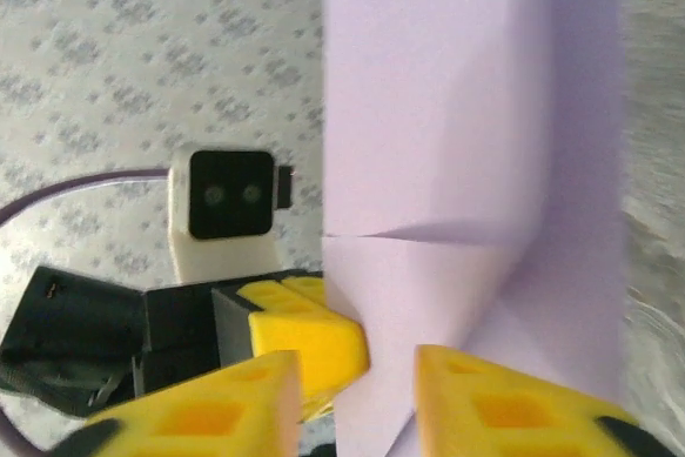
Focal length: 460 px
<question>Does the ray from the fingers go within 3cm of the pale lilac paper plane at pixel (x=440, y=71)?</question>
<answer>no</answer>
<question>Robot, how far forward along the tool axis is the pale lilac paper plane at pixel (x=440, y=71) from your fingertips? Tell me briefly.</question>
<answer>Looks like 5.4cm.</answer>
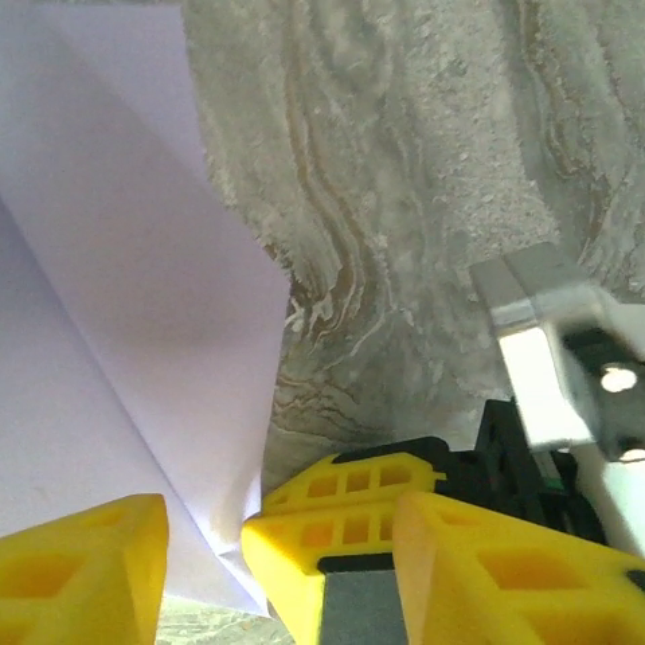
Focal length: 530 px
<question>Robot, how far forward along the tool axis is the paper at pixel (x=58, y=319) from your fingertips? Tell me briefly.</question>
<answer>Looks like 4.7cm.</answer>
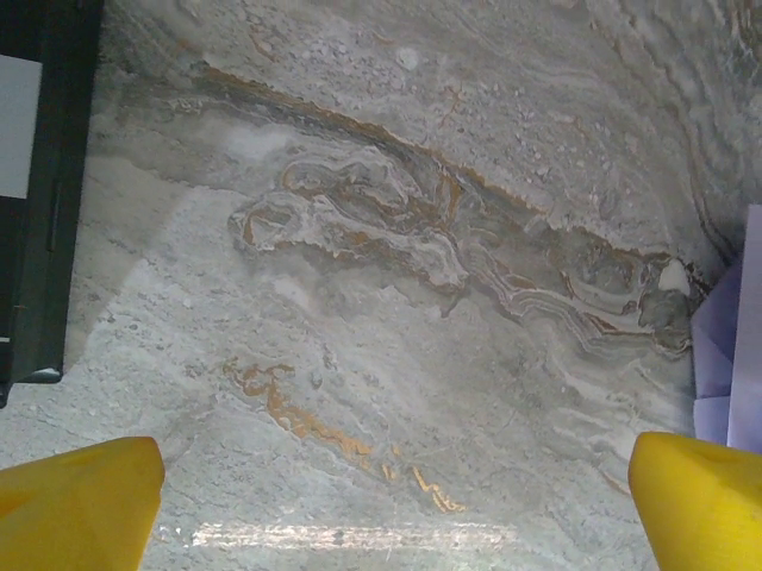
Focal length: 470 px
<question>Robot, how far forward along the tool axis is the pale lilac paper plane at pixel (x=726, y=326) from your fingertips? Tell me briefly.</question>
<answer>Looks like 15.0cm.</answer>
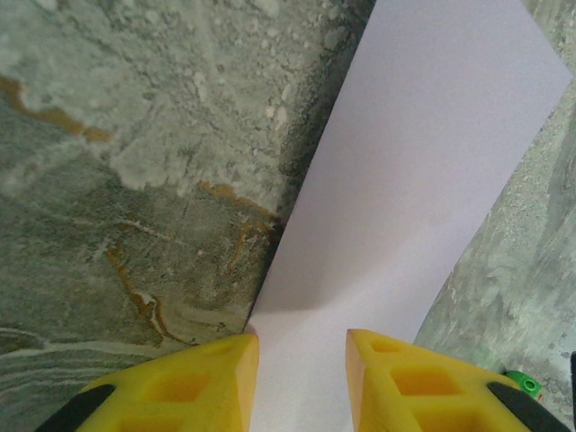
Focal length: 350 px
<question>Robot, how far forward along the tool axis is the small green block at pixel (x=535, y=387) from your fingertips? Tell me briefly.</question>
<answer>Looks like 15.7cm.</answer>
